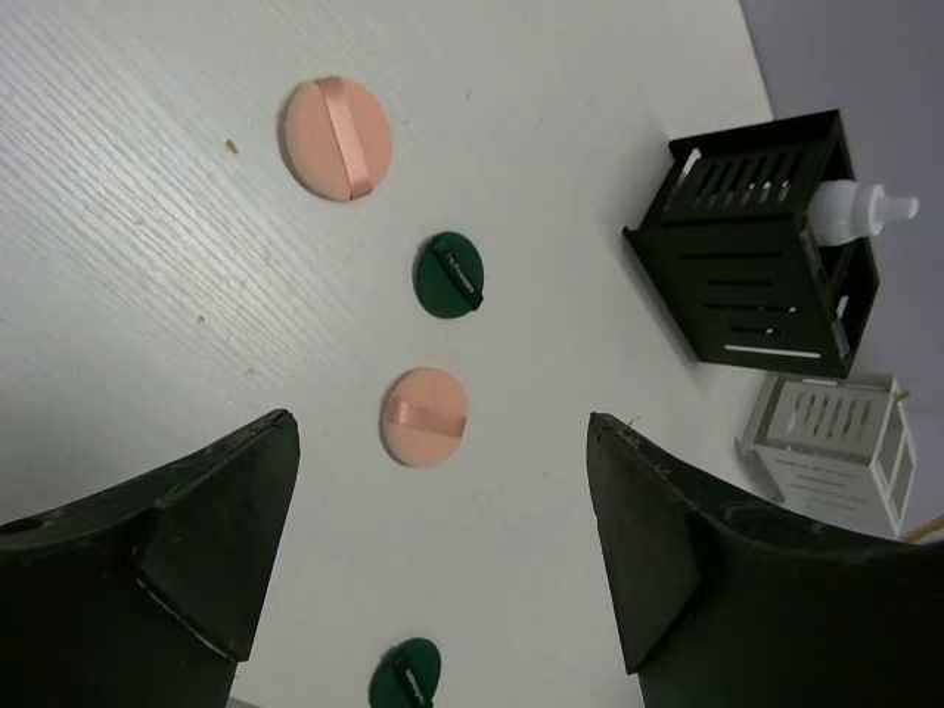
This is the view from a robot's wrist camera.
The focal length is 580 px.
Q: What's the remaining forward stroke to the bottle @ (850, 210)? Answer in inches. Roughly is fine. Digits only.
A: 9
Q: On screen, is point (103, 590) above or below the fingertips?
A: below
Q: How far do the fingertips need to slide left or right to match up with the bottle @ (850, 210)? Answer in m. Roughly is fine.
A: right 0.26
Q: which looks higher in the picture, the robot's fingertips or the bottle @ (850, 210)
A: the bottle @ (850, 210)
